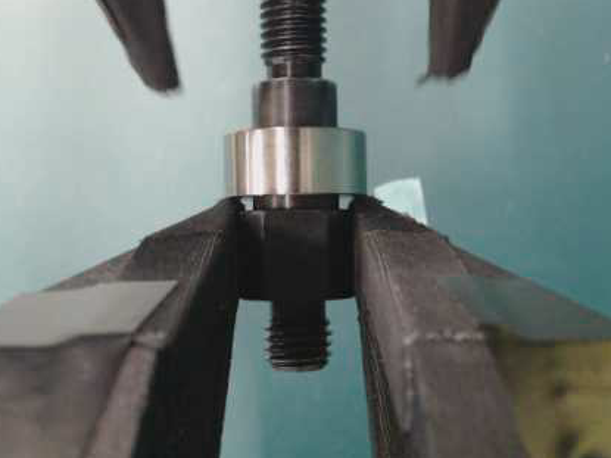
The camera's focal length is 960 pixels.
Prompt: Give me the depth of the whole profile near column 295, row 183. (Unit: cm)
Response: ~15.2 centimeters

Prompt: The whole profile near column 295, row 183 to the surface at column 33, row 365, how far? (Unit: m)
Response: ~0.083 meters

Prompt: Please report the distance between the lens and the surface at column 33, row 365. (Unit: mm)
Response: ~73 millimeters

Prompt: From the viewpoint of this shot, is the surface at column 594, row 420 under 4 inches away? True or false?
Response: True

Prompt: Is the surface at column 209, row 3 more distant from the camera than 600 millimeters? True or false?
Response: False

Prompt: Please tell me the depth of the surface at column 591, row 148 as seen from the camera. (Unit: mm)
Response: ~235 millimeters

